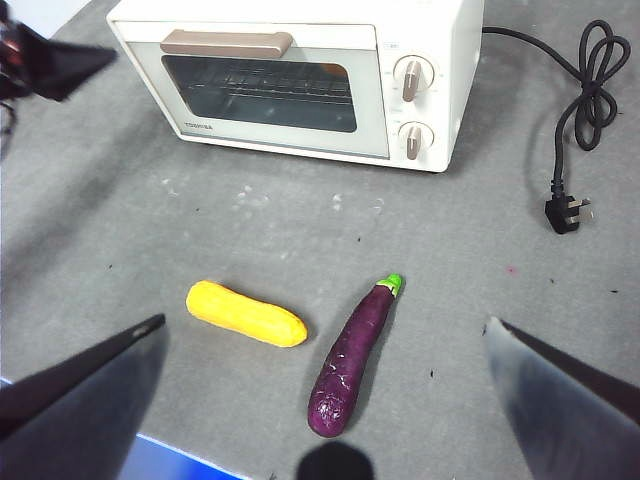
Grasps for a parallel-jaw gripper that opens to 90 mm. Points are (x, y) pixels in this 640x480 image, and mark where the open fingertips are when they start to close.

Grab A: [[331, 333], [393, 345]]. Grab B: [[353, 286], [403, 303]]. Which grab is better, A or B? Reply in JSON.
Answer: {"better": "A", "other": "off_balance"}

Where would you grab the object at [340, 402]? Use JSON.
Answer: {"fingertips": [[330, 339], [384, 357]]}

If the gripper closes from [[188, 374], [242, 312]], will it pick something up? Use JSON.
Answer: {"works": false, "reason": "finger_hits_object"}

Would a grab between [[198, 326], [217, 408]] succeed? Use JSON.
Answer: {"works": false, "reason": "finger_hits_object"}

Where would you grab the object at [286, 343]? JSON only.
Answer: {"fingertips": [[236, 345], [262, 298]]}

